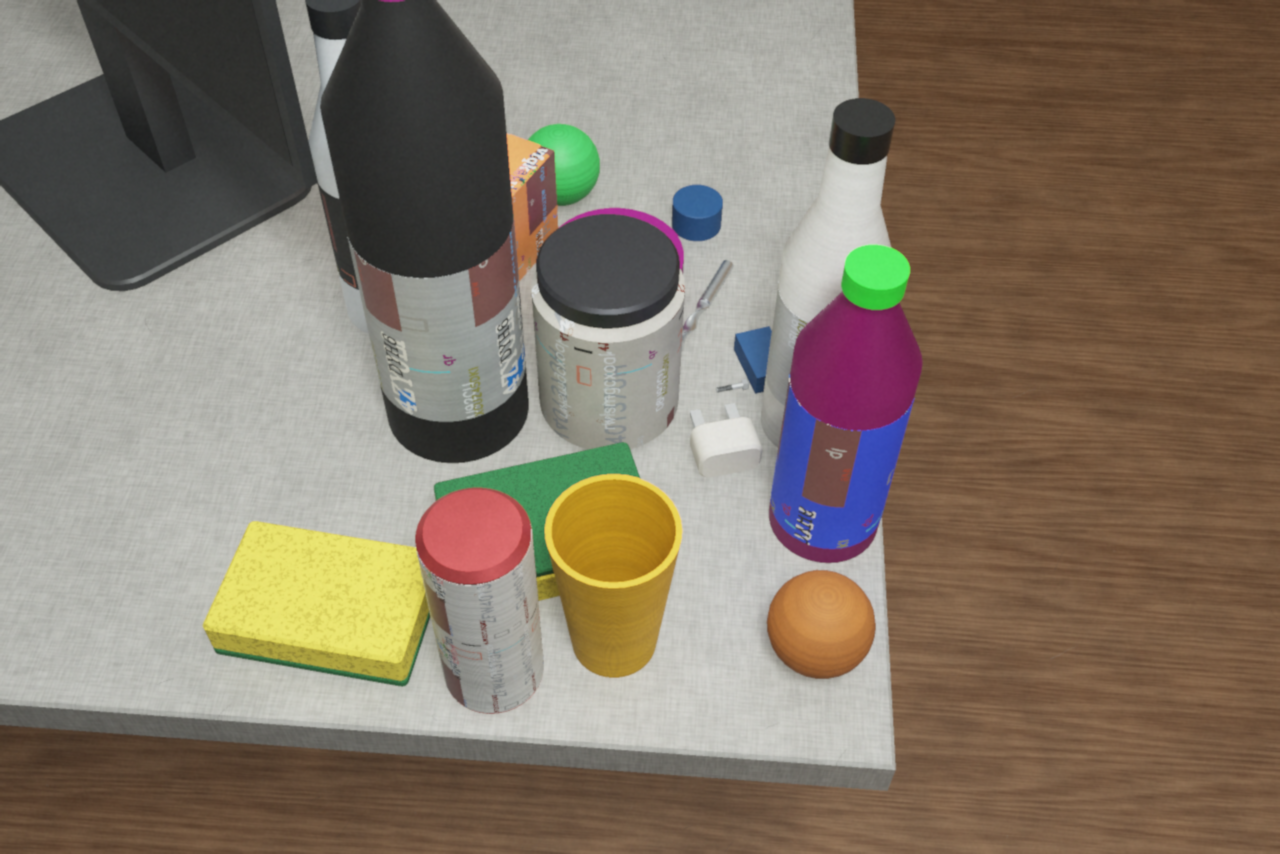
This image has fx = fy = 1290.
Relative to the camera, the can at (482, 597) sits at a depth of 0.581 meters.
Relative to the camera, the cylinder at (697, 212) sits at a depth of 0.887 meters.
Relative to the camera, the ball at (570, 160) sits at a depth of 0.881 meters.
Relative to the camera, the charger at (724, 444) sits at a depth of 0.757 meters.
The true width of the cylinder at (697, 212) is 0.034 meters.
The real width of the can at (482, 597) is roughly 0.051 meters.
